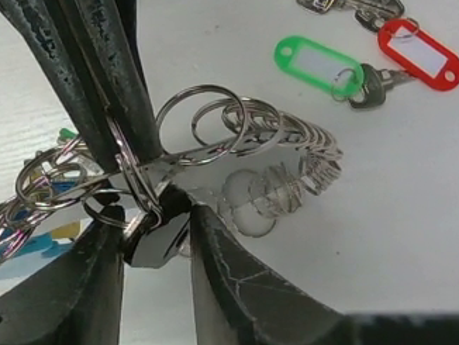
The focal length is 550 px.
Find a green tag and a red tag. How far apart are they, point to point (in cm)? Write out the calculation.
Green tag: pixel (323, 66), depth: about 29.0 cm
Red tag: pixel (404, 41), depth: about 28.7 cm
Gap across the image: about 4.4 cm
Depth gap = 29.0 - 28.7 = 0.3 cm
Total distance = sqrt(gap across the image^2 + depth gap^2) = sqrt(4.4^2 + 0.3^2) = 4.4 cm
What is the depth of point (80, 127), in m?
0.107
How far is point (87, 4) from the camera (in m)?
0.095
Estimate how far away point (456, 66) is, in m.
0.283
